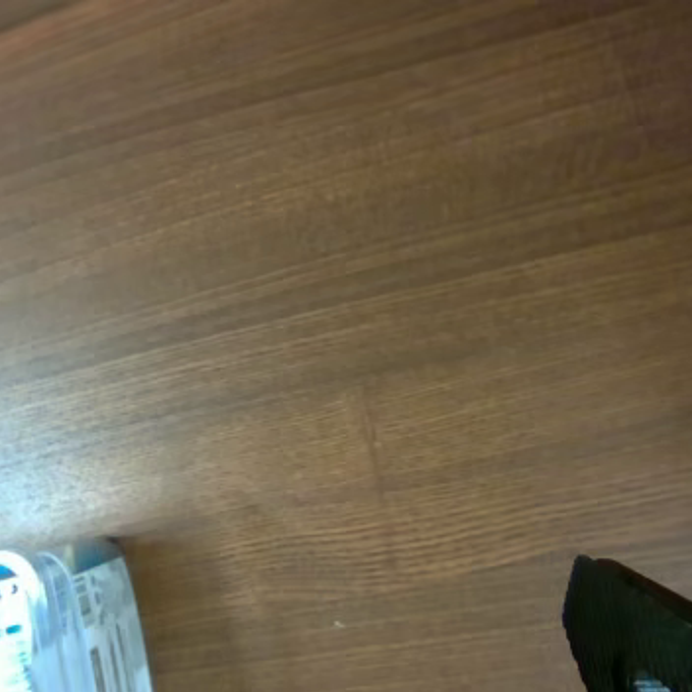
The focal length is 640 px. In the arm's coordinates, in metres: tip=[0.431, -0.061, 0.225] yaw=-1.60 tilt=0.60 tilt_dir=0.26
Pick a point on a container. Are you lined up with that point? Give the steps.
Container: at (50, 635)
Going straight down, the gripper lands at: (369, 488)
Error right in the image: about -0.130 m
Error up in the image: about -0.060 m
Image right, in the arm's axes = (cos(yaw), sin(yaw)) = (cos(-1.60), sin(-1.60)) = (-0.029, -1.000)
Image up, in the arm's axes = (-sin(yaw), cos(yaw)) = (1.000, -0.029)
Move = error right * image right + error up * image up = -0.130 * (-0.029, -1.000) + (-0.060) * (1.000, -0.029) = (-0.056, 0.132) m
Target = tip + move = (0.431, -0.061) + (-0.056, 0.132) = (0.375, 0.071) m
Distance to move = sqrt((-0.056)^2 + 0.132^2) = 0.143 m
Lined up (within 0.02 m)? 0.143 >= 0.02, so no
